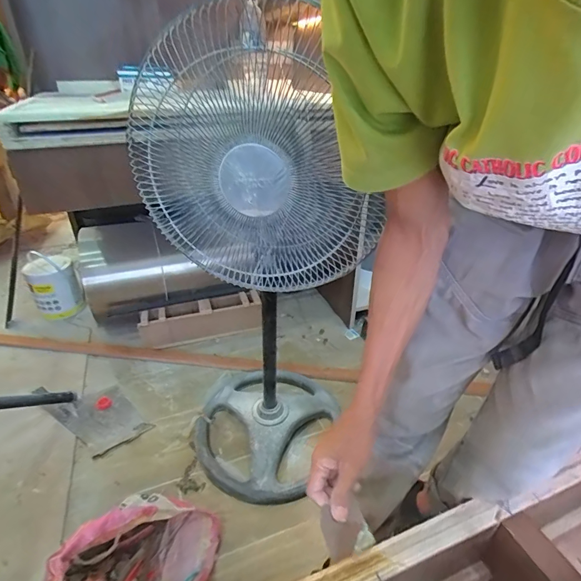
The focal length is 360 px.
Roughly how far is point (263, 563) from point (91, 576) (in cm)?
32.9

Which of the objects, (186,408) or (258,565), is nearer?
(258,565)

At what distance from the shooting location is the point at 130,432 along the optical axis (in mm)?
1007

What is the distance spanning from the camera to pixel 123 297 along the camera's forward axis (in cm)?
129.9

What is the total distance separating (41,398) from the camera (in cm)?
98.1

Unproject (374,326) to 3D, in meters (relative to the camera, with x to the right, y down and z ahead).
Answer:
(0.106, 0.046, 0.465)

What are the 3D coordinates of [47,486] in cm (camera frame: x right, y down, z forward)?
(-58.4, 46.9, 88.2)

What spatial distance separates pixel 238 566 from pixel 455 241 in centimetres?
76.6

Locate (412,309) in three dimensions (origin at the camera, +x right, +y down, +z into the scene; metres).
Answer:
(0.149, 0.023, 0.448)

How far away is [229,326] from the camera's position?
1.359 metres

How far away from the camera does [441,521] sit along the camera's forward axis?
485 mm

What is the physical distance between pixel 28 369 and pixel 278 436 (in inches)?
33.10

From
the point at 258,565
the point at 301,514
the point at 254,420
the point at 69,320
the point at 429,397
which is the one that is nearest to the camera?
the point at 429,397

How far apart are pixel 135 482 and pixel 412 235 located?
888 mm

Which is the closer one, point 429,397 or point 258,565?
point 429,397

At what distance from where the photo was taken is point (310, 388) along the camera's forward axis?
1182 mm

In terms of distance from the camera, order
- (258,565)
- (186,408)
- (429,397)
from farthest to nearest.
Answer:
1. (186,408)
2. (258,565)
3. (429,397)

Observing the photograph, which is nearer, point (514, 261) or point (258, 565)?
point (514, 261)

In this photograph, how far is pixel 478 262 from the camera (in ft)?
1.471

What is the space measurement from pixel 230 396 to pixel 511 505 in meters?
0.763

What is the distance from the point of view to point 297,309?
151.2cm

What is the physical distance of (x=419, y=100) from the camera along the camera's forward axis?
0.761ft

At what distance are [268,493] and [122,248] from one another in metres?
0.892
